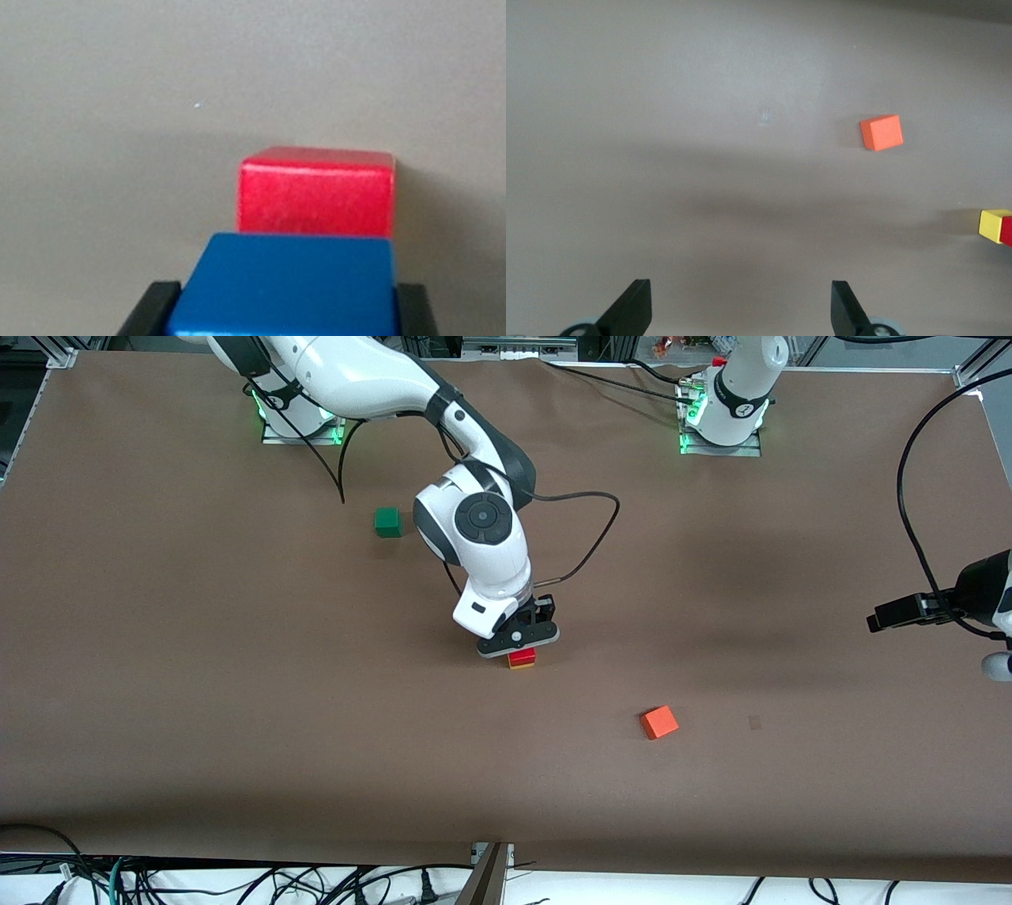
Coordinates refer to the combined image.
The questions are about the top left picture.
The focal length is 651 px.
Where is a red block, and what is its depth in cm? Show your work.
Position in the image: (318, 191)
Endpoints: (237, 188), (394, 195)
Apparent size = √((394 − 237)² + (195 − 188)²) = 157 px
True size ≈ 4.9 cm
Depth = focal length × true size ÷ apparent size = 651 × 4.9 ÷ 157 = 20.3 cm
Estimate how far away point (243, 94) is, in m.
0.300
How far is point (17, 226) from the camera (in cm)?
31.0
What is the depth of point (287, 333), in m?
0.135
